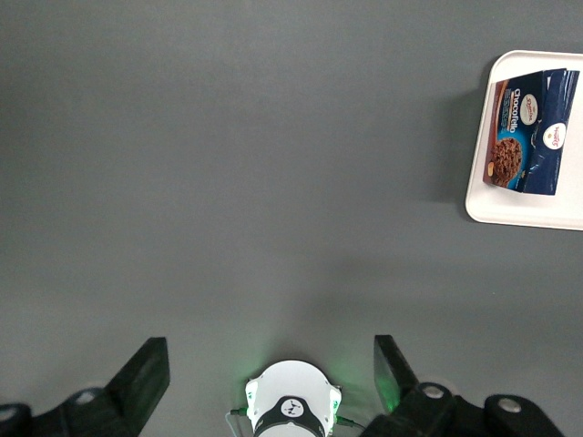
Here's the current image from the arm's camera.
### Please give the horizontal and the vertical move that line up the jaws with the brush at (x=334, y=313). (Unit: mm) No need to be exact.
I can't tell, because I don't see any brush.

### Is the box at (x=533, y=133) beyond where the jaws end up after a 500 mm advance along their pointing direction? (yes/no)
No

